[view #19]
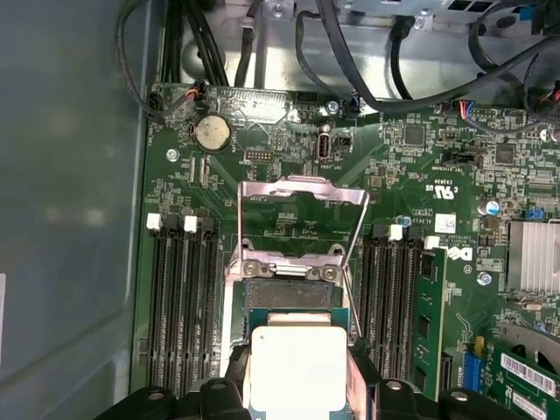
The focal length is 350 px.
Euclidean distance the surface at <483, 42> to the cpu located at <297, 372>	24.0 centimetres
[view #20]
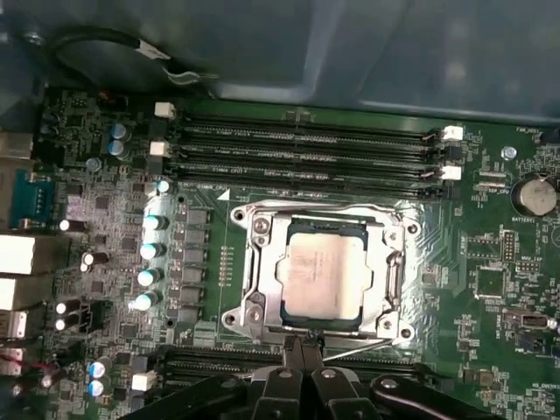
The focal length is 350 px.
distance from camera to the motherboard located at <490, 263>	19.1 centimetres
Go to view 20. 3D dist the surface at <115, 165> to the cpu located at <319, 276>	12.7 centimetres
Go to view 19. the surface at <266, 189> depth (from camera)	15.9 centimetres
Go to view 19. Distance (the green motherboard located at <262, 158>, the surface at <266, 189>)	5.6 centimetres
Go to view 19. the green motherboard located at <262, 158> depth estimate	21.1 centimetres
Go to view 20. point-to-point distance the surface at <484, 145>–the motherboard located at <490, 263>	6.6 centimetres
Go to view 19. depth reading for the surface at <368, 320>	20.9 centimetres
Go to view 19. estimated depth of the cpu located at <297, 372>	15.2 centimetres
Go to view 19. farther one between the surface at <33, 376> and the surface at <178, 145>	the surface at <178, 145>
